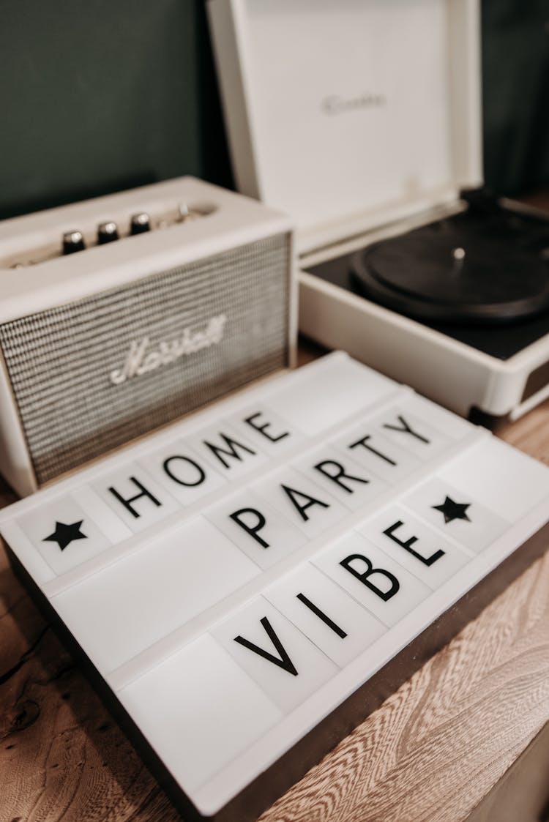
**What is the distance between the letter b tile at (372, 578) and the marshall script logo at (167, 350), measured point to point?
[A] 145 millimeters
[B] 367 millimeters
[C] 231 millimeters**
[C]

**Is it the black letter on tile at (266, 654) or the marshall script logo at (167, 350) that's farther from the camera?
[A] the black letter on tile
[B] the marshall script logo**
[B]

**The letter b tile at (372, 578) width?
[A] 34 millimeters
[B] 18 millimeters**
[A]

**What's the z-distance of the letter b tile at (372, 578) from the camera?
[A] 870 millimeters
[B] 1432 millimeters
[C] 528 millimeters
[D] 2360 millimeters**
[C]

